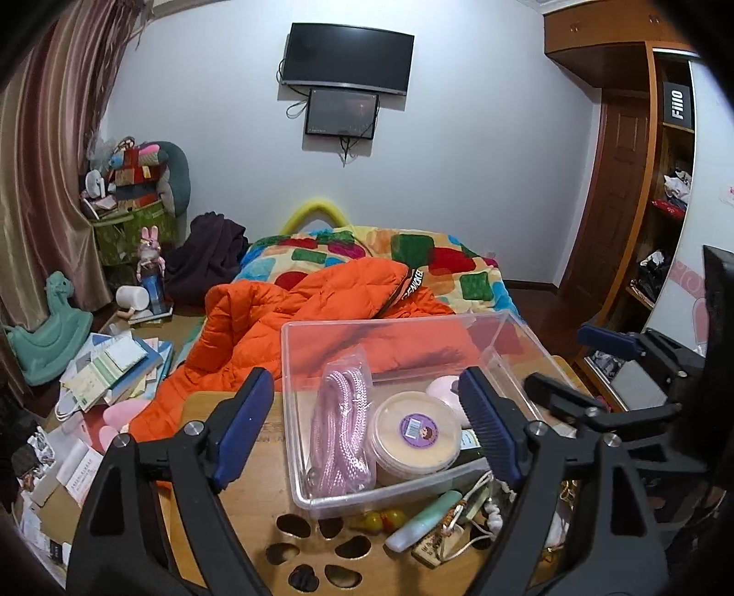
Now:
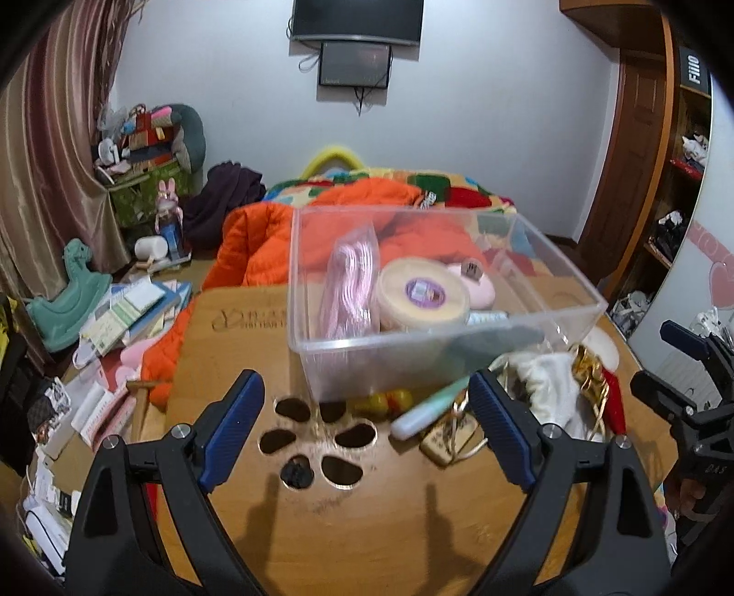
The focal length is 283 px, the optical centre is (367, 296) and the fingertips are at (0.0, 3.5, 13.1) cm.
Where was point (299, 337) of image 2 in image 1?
[301, 488]
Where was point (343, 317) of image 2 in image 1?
[340, 465]
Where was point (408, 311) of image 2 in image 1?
[403, 458]
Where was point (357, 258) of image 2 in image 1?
[350, 393]
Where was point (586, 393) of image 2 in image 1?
[566, 499]
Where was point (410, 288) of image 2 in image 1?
[404, 426]
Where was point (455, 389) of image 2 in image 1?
[443, 507]
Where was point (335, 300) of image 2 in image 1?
[330, 441]
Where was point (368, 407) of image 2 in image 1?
[364, 526]
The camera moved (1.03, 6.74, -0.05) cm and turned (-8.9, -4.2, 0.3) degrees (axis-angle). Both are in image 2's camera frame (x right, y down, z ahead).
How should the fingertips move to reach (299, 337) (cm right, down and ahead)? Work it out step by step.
Match in image 1: (301, 488)
Lens distortion: too large to triangulate
Depth ≈ 14.4 cm
Right of the camera = (x - centre x) × depth / focal length = (299 - 367) × 14.4 / 283 = -3.5 cm
Down from the camera = (y - centre y) × depth / focal length = (337 - 296) × 14.4 / 283 = 2.1 cm
From the fingertips = (right, down, depth) - fingertips = (-3.5, 2.1, 14.4) - (0.0, 3.5, 13.1) = (-3.5, -1.4, 1.3) cm
Between the fingers? no
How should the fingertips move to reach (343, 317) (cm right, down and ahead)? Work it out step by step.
Match in image 1: (340, 465)
Lens distortion: too large to triangulate
Depth ≈ 16.6 cm
Right of the camera = (x - centre x) × depth / focal length = (343 - 367) × 16.6 / 283 = -1.4 cm
Down from the camera = (y - centre y) × depth / focal length = (317 - 296) × 16.6 / 283 = 1.2 cm
From the fingertips = (right, down, depth) - fingertips = (-1.4, 1.2, 16.6) - (0.0, 3.5, 13.1) = (-1.4, -2.3, 3.5) cm
Between the fingers? no
